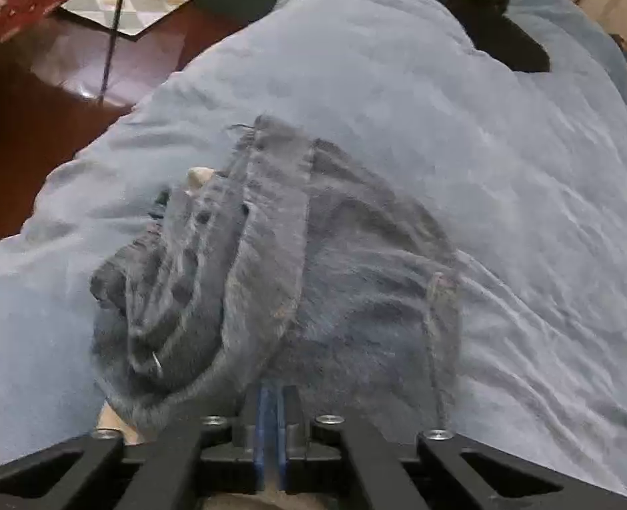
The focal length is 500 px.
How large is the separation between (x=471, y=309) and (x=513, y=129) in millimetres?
463

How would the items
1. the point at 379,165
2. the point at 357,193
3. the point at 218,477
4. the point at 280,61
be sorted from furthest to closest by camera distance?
the point at 280,61 → the point at 379,165 → the point at 357,193 → the point at 218,477

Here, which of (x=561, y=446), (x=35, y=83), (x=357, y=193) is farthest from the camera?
(x=35, y=83)

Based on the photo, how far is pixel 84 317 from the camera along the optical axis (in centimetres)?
27.4

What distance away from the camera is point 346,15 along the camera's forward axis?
29.42 inches

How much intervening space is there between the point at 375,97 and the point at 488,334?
1.053 ft

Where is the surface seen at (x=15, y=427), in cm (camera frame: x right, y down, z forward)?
(-15.2, 8.7, 21.1)

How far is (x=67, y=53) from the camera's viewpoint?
1479 mm

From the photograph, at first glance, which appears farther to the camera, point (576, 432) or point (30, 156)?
point (30, 156)

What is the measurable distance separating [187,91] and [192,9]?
1505mm

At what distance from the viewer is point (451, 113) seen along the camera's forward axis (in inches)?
25.46

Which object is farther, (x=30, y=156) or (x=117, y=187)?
(x=30, y=156)

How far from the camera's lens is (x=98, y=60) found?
151.5cm

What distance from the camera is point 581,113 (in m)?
0.932

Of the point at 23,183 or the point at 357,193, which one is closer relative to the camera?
the point at 357,193

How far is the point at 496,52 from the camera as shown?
1.065 meters

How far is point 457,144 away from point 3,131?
4.266ft

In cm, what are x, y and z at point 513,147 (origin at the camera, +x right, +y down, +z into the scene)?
(30.4, -16.5, 70.3)

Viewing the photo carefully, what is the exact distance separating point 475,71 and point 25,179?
1.152 m

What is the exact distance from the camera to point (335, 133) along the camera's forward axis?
0.500 meters

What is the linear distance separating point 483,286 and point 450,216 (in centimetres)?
8.4

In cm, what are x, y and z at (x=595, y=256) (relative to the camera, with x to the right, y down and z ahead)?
(38.4, -0.4, 60.2)

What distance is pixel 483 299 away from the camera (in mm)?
430
